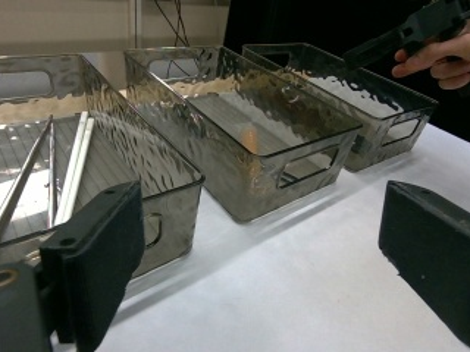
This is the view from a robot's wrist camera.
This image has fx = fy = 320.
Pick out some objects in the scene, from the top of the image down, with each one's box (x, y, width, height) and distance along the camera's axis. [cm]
gray transparent plastic bin: [242, 43, 196, 129], 36.3 cm
gray transparent plastic bin: [125, 47, 235, 176], 41.5 cm
white stick: [54, 111, 34, 115], 27.5 cm
white stick: [62, 117, 32, 104], 31.3 cm
silver metal rod: [47, 123, 10, 106], 26.2 cm
orange object: [241, 123, 20, 62], 39.1 cm

